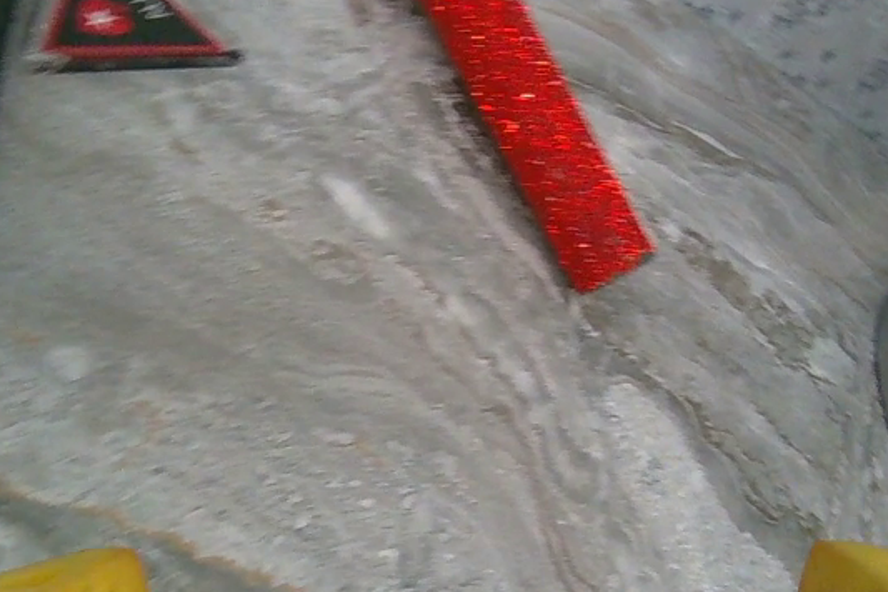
(1) To slide the small red-and-black triangle seen at [127, 10] toward the centre of the photo, which side of it should I push, left or right?
Solution: left
(2) Of the small red-and-black triangle seen at [127, 10] or the red tube seen at [527, 110], which would a left-moving sweep hit last?
Solution: the small red-and-black triangle
